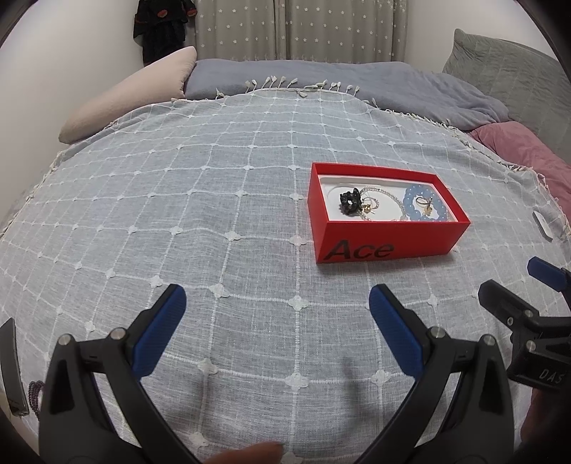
**Question:** Report the depth value at the spot at [289, 43].
A) 155 centimetres B) 88 centimetres
**Answer:** A

**Question:** Report the depth value at the spot at [169, 319].
A) 12 centimetres B) 8 centimetres
**Answer:** B

**Question:** is the spot at [336, 98] more distant from the lens than the spot at [374, 222]
A) Yes B) No
**Answer:** A

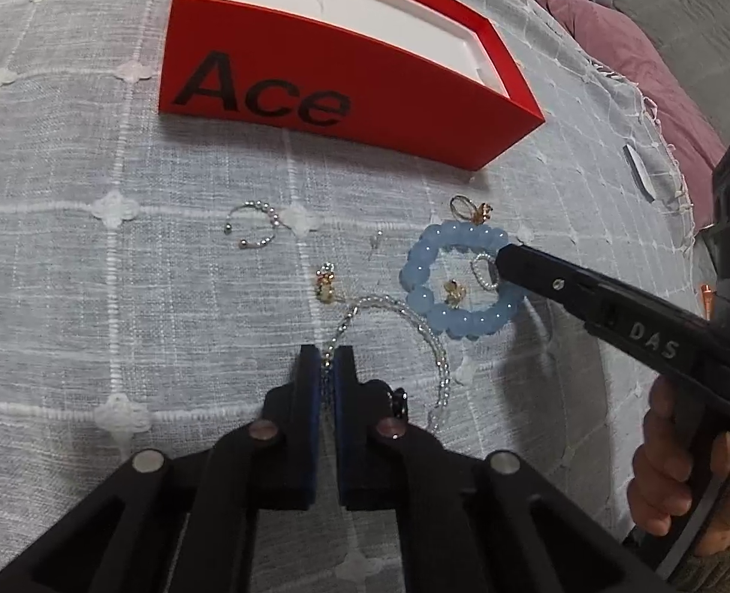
**Question:** Report the depth value at the spot at [630, 377].
A) 26 centimetres B) 17 centimetres C) 39 centimetres
**Answer:** A

**Question:** Report the depth value at the spot at [36, 85].
A) 9 centimetres B) 2 centimetres C) 6 centimetres D) 4 centimetres
**Answer:** A

**Question:** is the spot at [29, 407] more distant from the lens than the spot at [96, 245]
A) Yes B) No
**Answer:** B

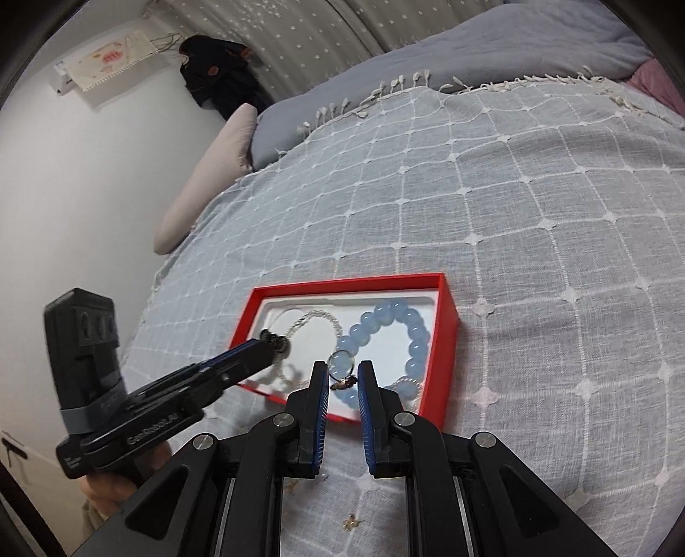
**Question:** Report the depth value at the spot at [494, 124].
A) 27 centimetres B) 13 centimetres
**Answer:** A

**Question:** Report the depth value at the spot at [558, 353].
A) 1 centimetre B) 6 centimetres C) 13 centimetres D) 3 centimetres
**Answer:** C

**Question:** is the spot at [273, 442] more distant from the lens than the spot at [304, 228]
A) No B) Yes
**Answer:** A

